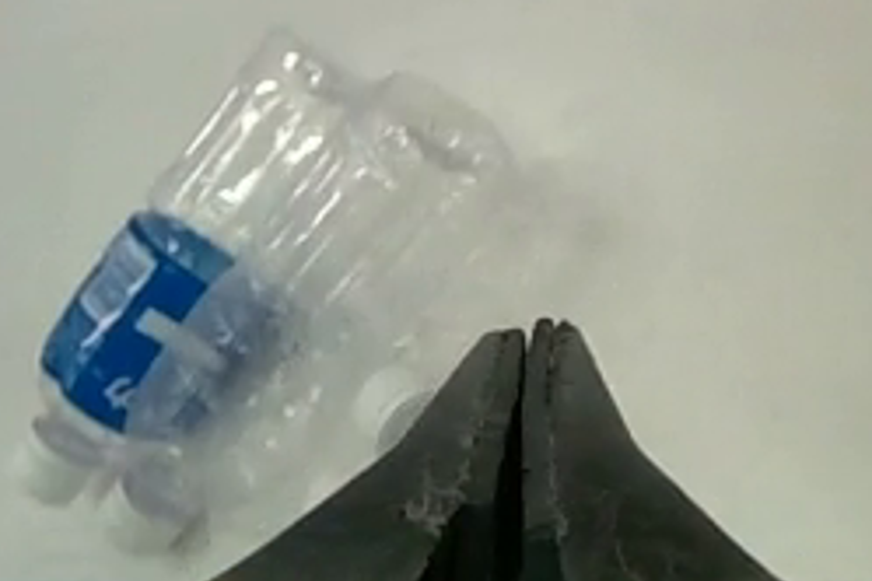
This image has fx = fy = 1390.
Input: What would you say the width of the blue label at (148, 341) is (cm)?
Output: 6.6
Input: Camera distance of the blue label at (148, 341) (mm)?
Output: 516
